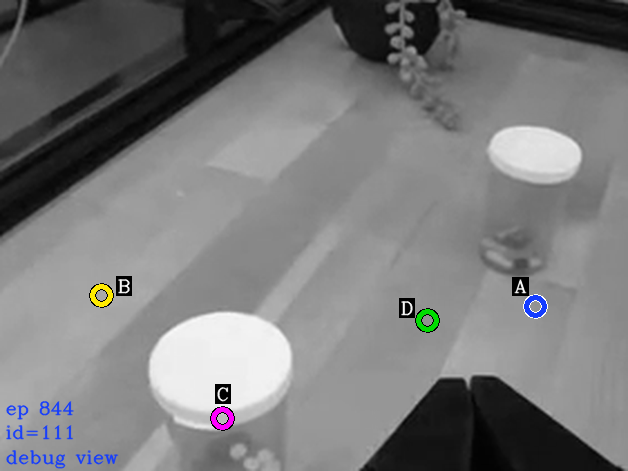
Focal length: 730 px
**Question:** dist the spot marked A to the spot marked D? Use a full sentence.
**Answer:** The segment joining the spot marked A and the spot marked D has a length of 2.3 in.

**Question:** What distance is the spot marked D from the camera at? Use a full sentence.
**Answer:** From the lens, the spot marked D is about 13.9 in away.

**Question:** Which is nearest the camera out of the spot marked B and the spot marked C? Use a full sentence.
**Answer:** Between the spot marked B and the spot marked C, the one that comes first in depth is the spot marked C.

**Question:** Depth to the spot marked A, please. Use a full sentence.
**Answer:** The depth at the spot marked A is 14.2 in.

